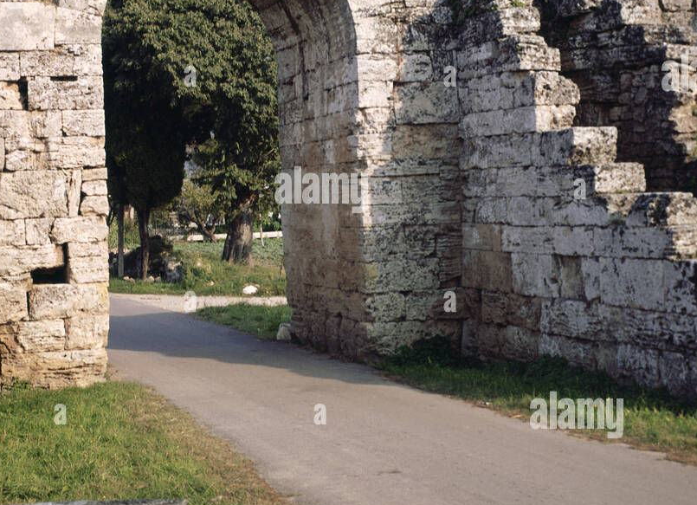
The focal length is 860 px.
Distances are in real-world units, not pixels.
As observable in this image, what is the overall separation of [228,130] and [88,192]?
48.3 ft

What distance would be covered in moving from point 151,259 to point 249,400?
714 inches

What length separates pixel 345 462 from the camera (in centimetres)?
649

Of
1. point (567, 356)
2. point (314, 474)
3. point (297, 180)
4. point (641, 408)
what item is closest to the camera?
point (314, 474)

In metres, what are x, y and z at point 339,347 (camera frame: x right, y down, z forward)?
(-0.11, 1.23, 11.19)

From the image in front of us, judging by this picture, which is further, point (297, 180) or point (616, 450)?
point (297, 180)

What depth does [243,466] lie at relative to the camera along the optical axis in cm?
643

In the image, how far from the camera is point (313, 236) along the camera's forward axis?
11.7 meters

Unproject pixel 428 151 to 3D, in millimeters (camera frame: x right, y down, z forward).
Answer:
(972, -1240, 10554)

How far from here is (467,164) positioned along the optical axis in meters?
10.4

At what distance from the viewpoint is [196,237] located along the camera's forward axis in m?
41.9

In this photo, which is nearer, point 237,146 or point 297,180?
point 297,180

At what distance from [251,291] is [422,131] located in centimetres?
1120

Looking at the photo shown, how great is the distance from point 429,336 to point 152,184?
1446cm

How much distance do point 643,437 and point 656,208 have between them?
2.08m

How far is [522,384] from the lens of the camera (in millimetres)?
8690

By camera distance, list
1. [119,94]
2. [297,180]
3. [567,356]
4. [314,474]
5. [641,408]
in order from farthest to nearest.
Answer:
[119,94] → [297,180] → [567,356] → [641,408] → [314,474]

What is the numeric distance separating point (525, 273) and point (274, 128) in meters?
15.3

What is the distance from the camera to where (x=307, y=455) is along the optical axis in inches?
265

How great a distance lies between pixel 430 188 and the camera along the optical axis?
1054 centimetres

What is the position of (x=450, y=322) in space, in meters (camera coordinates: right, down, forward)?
(1.24, 0.85, 10.59)

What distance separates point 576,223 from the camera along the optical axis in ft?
28.0

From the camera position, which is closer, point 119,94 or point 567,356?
point 567,356
